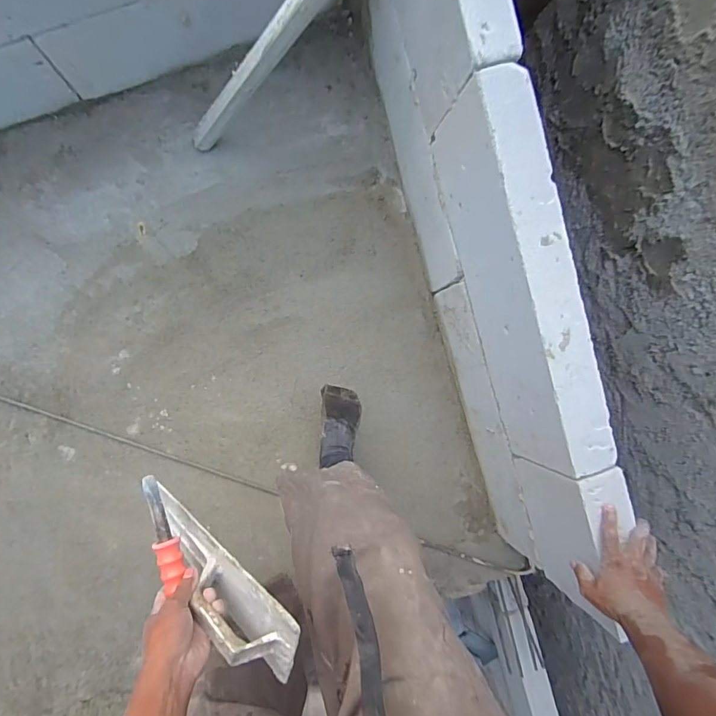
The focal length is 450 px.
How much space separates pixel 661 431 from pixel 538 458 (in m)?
0.601

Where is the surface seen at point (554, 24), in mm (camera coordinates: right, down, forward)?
(435, -743, 1097)

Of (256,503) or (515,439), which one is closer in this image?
(515,439)

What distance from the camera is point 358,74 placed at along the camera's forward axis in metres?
1.050

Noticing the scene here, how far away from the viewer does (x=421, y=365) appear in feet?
3.497

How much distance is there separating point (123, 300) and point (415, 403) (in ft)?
2.331

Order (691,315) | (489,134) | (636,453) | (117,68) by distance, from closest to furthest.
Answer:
(489,134) → (117,68) → (691,315) → (636,453)

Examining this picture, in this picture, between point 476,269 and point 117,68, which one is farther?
point 117,68

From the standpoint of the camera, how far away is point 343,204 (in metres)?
1.041

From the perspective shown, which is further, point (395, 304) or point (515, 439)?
point (395, 304)

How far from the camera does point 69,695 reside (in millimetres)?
927

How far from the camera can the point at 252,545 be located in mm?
1003

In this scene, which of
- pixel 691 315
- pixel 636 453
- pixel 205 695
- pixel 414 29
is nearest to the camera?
pixel 205 695

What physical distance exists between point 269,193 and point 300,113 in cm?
19.2

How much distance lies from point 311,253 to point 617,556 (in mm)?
811

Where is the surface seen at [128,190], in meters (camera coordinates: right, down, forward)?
(-0.512, -0.371, 0.988)

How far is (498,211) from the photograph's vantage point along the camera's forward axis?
693 millimetres

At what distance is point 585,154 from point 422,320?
541 mm

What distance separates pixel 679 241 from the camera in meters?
0.964

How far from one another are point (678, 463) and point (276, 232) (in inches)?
44.32

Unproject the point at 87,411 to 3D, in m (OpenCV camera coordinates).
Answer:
(-0.616, 0.121, 0.963)

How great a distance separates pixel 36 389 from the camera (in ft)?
3.119

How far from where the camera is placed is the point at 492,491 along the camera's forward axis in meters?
1.029
